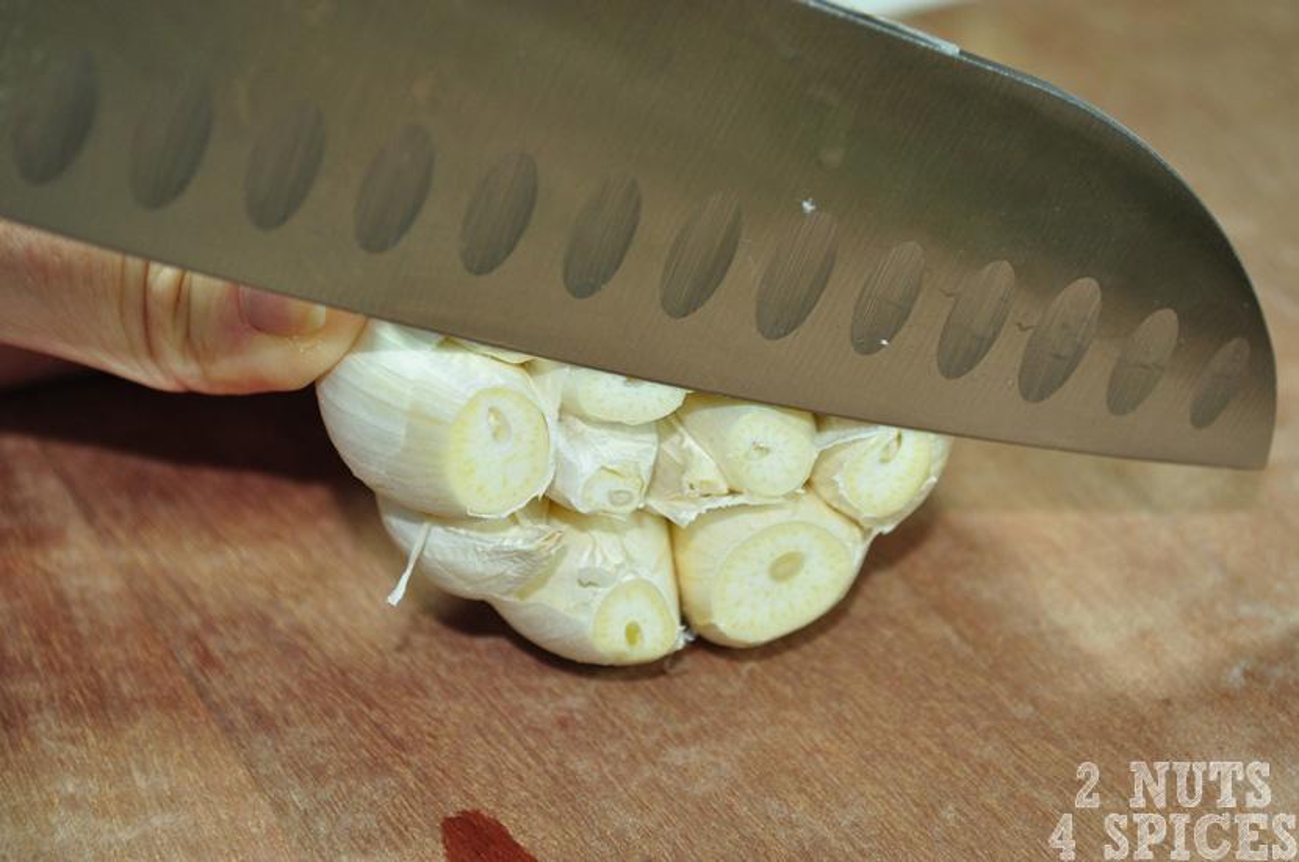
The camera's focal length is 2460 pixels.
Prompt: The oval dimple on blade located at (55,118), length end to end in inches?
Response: 0.4 inches.

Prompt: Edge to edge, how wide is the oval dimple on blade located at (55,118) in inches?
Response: 0.2 inches.

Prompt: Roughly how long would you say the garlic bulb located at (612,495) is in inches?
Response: 2.1 inches.

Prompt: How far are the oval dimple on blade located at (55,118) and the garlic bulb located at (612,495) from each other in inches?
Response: 2.5 inches.

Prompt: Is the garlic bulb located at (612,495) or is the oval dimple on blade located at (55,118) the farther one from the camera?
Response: The garlic bulb.

